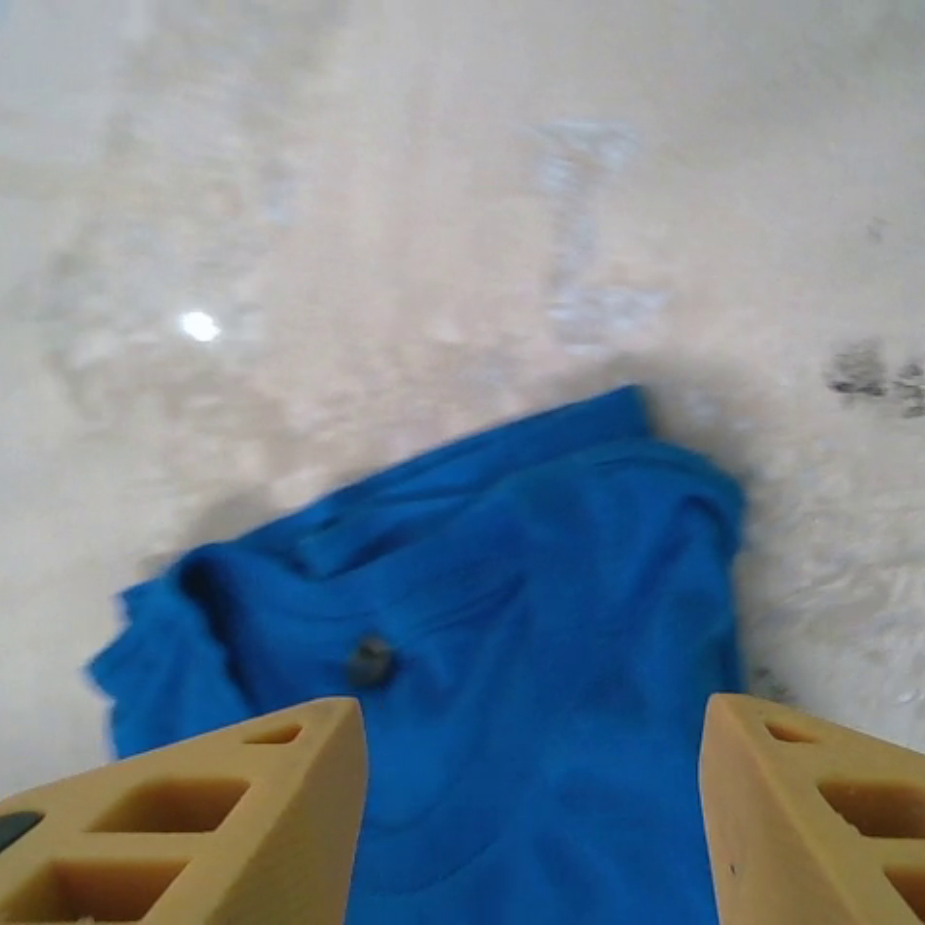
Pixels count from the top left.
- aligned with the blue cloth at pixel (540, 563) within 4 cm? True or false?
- True
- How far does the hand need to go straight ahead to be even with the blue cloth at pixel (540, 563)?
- 0.075 m
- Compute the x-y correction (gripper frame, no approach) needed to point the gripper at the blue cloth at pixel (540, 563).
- Right by 0.001 m / down by 0.027 m
